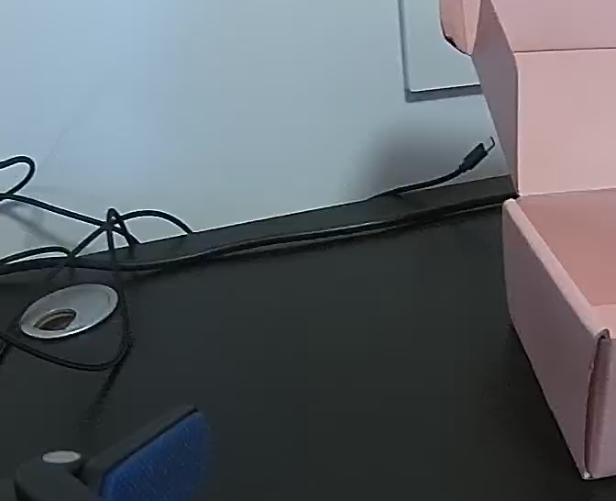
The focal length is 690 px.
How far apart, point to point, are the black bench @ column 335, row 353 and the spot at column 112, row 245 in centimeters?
19.1 cm
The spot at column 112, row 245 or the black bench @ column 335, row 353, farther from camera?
the spot at column 112, row 245
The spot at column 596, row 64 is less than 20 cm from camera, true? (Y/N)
N
